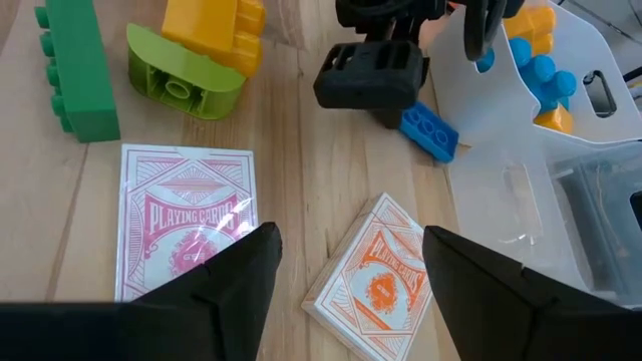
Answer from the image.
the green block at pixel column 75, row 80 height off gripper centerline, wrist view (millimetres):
up: 47
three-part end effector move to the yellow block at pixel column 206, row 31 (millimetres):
left: 76, up: 71 and forward: 107
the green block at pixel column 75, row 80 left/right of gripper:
left
